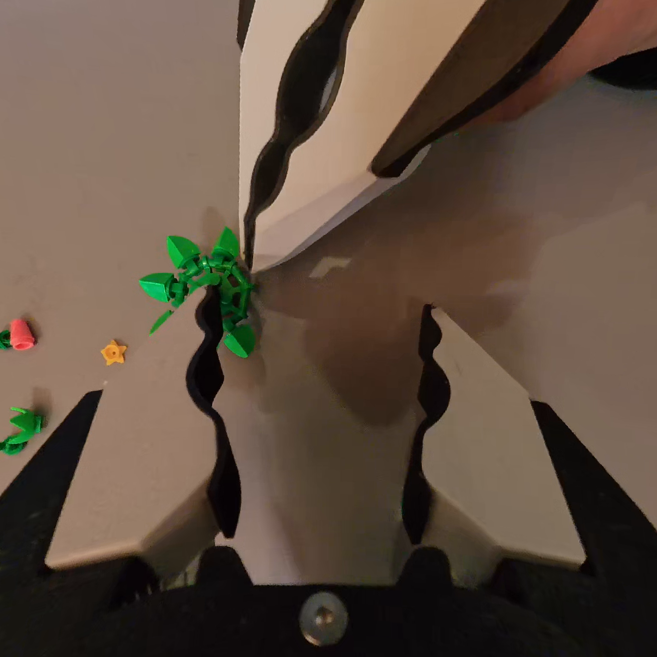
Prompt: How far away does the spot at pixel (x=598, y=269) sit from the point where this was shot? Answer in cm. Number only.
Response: 16.2

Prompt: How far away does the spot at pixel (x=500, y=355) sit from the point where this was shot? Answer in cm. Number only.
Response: 16.0

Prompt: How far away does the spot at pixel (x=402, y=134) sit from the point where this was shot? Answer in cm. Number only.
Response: 9.7

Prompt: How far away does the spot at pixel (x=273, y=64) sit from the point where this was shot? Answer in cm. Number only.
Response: 11.4

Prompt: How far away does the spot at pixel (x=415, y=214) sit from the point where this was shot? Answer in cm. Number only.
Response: 16.9

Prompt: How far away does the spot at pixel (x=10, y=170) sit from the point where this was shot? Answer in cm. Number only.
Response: 18.0

